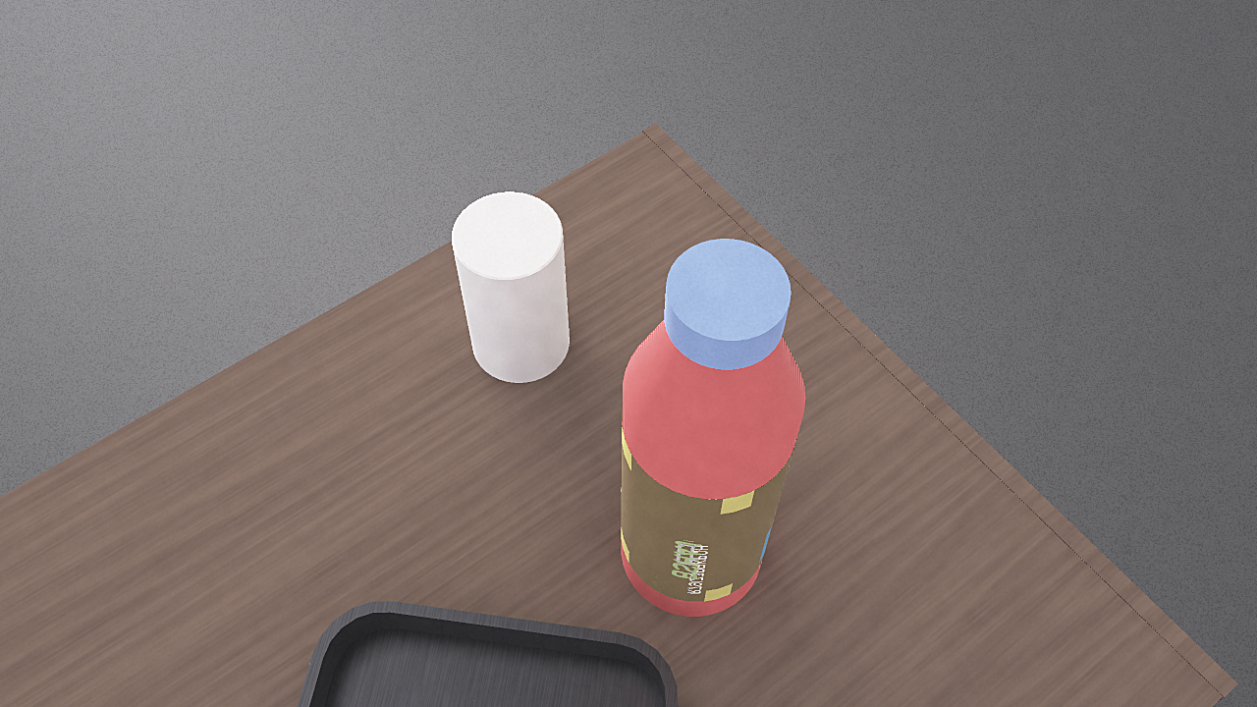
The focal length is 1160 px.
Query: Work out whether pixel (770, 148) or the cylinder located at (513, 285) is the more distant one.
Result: pixel (770, 148)
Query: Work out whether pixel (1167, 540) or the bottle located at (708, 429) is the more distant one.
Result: pixel (1167, 540)
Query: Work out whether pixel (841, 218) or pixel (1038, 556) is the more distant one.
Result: pixel (841, 218)
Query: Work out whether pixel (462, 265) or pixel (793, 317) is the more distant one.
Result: pixel (793, 317)
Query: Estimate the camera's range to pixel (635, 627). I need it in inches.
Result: 15.7
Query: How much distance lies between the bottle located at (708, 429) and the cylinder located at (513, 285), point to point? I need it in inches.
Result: 4.8
